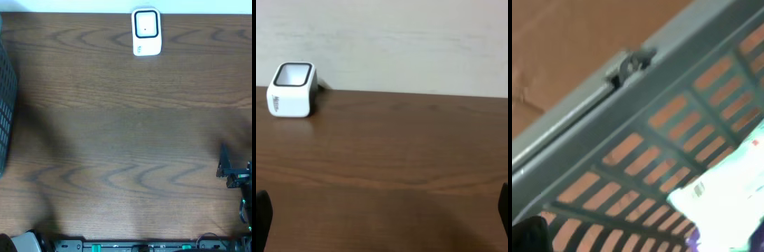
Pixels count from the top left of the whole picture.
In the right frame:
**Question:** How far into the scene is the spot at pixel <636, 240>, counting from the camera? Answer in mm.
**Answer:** The depth is 312 millimetres.

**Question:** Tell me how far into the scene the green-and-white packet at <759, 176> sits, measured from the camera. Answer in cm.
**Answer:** Estimated at 23.1 centimetres.

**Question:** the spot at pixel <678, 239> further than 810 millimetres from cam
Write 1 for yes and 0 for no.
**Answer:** 0

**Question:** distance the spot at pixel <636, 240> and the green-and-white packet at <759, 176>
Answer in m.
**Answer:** It's about 0.128 metres.

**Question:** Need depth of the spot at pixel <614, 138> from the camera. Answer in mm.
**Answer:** 220 millimetres or so.

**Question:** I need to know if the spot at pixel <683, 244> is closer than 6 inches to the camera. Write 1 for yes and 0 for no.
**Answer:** 0

